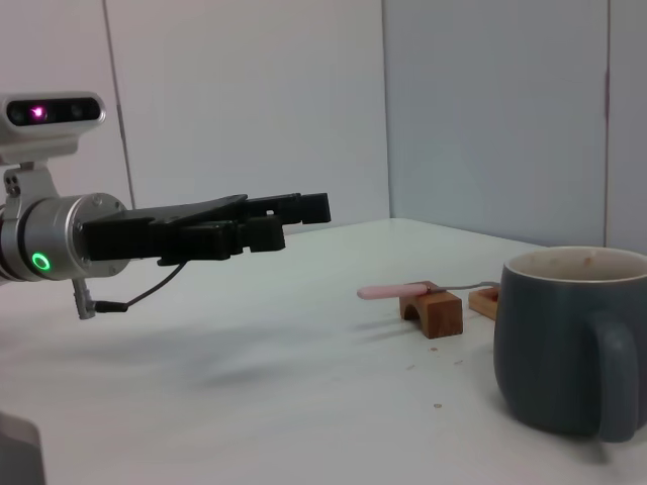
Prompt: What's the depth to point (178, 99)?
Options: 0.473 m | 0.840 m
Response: 0.840 m

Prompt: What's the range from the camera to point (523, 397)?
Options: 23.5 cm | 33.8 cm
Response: 33.8 cm

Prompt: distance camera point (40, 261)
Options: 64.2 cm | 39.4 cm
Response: 39.4 cm

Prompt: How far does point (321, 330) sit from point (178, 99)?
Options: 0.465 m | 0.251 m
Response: 0.465 m

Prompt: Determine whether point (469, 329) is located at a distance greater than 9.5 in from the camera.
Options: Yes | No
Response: Yes

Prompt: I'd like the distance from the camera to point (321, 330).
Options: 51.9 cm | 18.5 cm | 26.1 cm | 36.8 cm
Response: 51.9 cm

